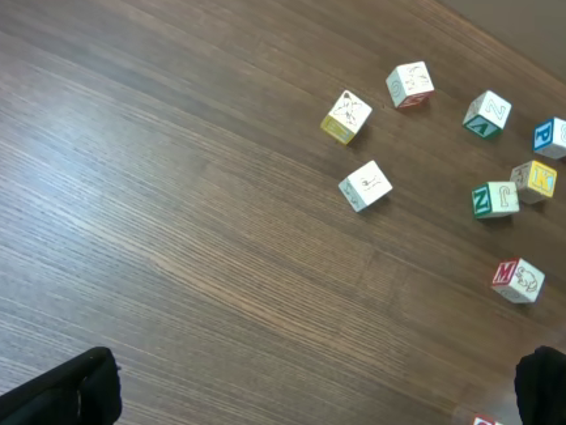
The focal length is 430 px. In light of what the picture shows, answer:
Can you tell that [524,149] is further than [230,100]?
Yes

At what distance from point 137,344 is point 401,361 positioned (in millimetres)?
215

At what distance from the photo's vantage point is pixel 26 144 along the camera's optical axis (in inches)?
13.65

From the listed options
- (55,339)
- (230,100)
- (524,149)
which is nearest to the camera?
(55,339)

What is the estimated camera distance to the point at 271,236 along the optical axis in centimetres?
36.2

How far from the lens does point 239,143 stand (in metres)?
0.38

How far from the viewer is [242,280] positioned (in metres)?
0.35

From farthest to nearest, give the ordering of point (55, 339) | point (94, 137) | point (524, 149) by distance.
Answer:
1. point (524, 149)
2. point (94, 137)
3. point (55, 339)

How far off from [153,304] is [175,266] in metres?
0.03

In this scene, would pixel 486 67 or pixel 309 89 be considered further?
pixel 486 67

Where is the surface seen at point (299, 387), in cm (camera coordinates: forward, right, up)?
(34.0, 1.4, -14.1)

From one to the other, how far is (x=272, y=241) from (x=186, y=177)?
8.9cm

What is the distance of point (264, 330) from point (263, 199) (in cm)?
10.9

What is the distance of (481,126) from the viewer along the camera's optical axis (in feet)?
1.32

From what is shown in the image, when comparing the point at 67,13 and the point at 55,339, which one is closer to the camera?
the point at 55,339

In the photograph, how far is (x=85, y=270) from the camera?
0.33 metres

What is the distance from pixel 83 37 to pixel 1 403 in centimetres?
37.0

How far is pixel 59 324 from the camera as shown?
32.3cm

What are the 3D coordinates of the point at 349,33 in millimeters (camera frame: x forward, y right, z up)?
(419, 67, 178)

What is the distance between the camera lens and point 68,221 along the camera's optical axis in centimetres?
33.9

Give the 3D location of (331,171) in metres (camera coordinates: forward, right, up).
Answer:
(0.384, 0.045, 0.037)

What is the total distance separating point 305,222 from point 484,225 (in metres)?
0.18

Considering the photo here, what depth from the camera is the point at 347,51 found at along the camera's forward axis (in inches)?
16.27
